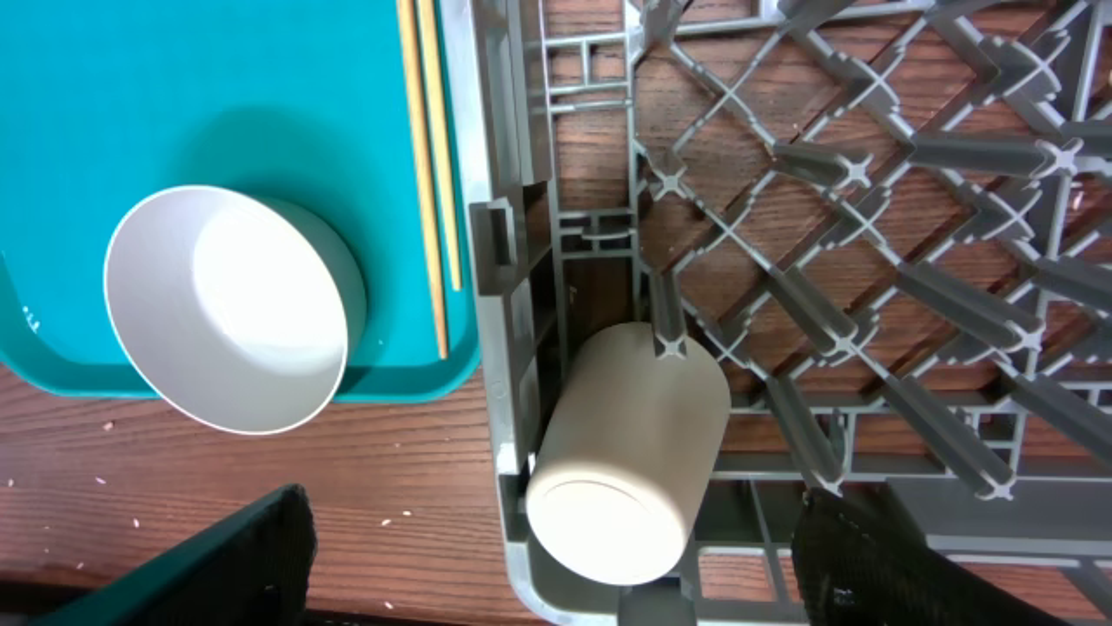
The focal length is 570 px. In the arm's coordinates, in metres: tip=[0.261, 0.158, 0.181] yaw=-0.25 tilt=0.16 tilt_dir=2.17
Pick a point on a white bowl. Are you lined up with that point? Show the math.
White bowl: pixel (233, 280)
Going straight down, the gripper lands at: (599, 262)
Gap right in the picture ≈ -0.193 m
Gap up in the picture ≈ -0.016 m
Picture right, in the arm's axes = (cos(yaw), sin(yaw)) = (cos(-0.25), sin(-0.25)) = (0.969, -0.247)
Picture up, in the arm's axes = (-sin(yaw), cos(yaw)) = (0.247, 0.969)
Move = gap right × picture right + gap up × picture up = -0.193 × (0.969, -0.247) + (-0.016) × (0.247, 0.969) = (-0.191, 0.032) m
Target = tip + move = (0.261, 0.158) + (-0.191, 0.032) = (0.070, 0.190) m
Length of the move = √((-0.191)² + 0.032²) = 0.194 m
Lined up (within 0.02 m)? 0.194 ≥ 0.02, so no
